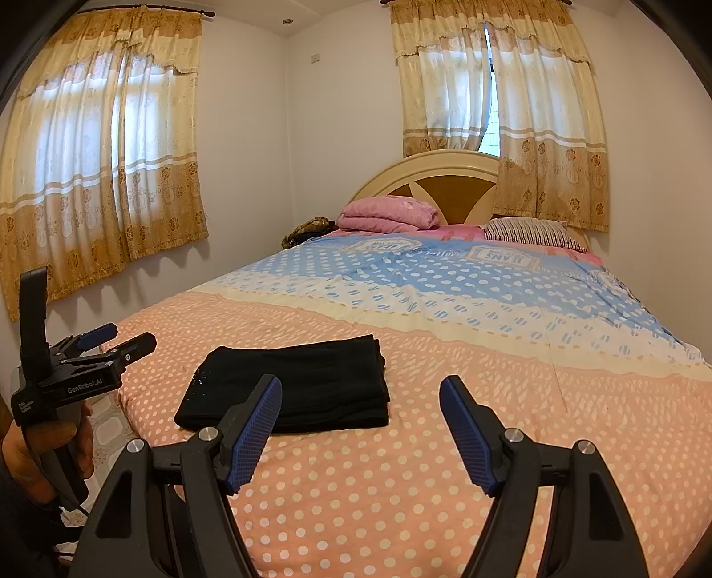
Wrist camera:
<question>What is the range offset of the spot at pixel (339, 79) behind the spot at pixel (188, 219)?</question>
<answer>about 0.25 metres</answer>
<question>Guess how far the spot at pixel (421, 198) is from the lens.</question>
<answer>about 1.81 metres</answer>
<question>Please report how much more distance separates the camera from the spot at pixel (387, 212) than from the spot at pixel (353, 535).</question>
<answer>about 1.38 metres</answer>
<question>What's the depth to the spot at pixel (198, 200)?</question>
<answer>about 1.49 metres</answer>
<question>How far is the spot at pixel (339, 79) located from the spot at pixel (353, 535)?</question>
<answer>about 2.62 metres</answer>
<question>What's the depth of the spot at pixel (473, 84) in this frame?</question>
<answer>about 1.29 metres</answer>
